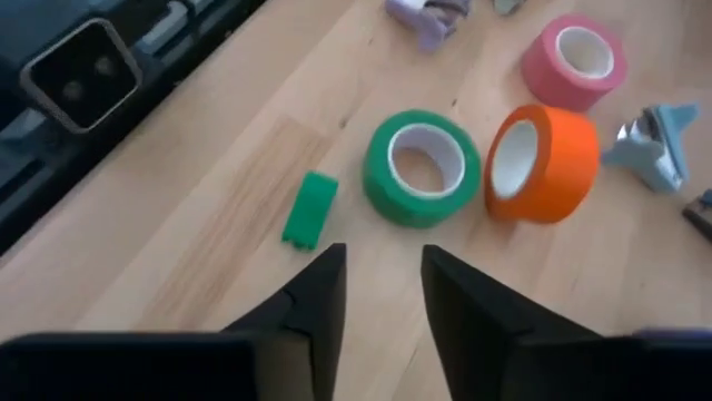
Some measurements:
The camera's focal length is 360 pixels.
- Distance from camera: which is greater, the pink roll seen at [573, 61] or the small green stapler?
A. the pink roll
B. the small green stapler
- A
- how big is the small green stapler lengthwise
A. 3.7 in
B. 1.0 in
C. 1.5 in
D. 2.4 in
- C
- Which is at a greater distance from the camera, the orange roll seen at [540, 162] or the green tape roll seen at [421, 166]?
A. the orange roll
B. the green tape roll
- B
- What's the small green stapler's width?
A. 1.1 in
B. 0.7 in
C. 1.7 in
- B
